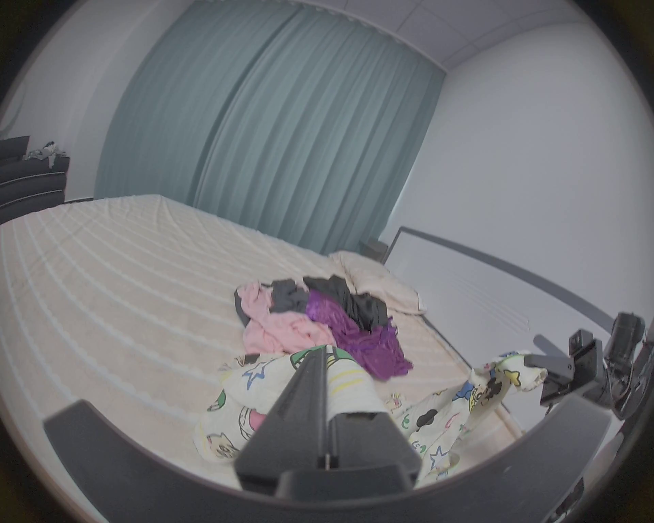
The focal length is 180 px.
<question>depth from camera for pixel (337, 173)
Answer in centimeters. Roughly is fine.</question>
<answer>143cm</answer>
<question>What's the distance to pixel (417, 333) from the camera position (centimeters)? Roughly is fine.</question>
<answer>71cm</answer>
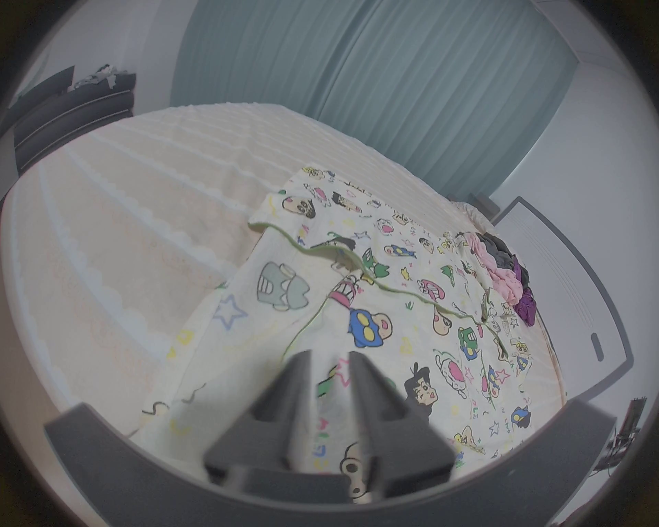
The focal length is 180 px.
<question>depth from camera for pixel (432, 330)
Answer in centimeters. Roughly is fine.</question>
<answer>18cm</answer>
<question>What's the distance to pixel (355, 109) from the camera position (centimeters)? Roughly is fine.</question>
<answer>107cm</answer>
